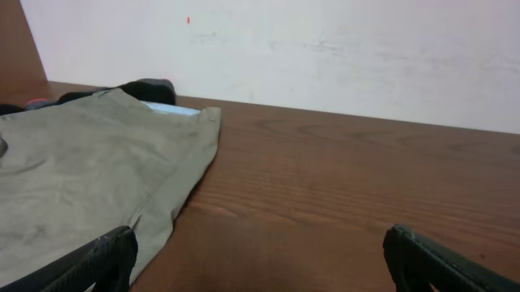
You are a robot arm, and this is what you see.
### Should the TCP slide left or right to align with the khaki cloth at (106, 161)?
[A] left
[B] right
A

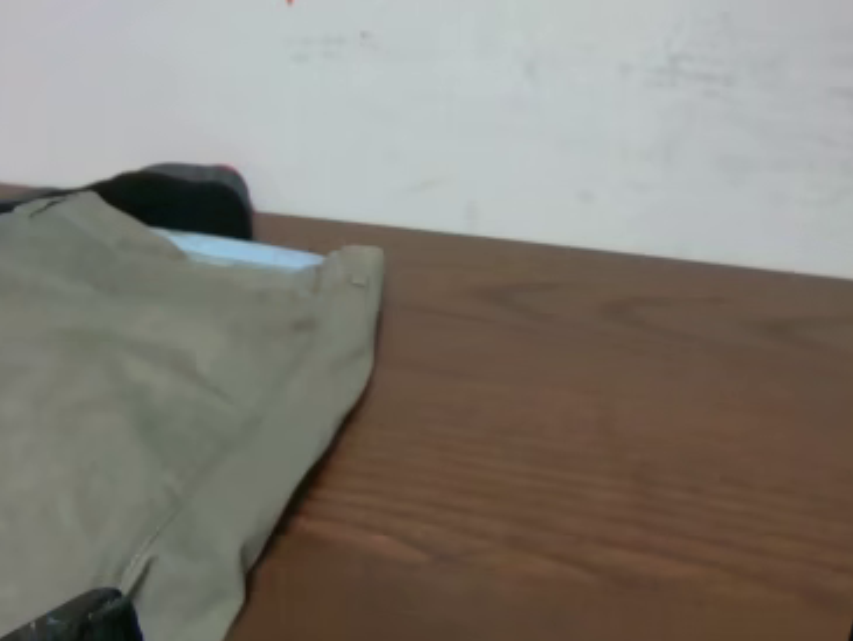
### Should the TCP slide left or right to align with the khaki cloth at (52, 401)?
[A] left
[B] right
A

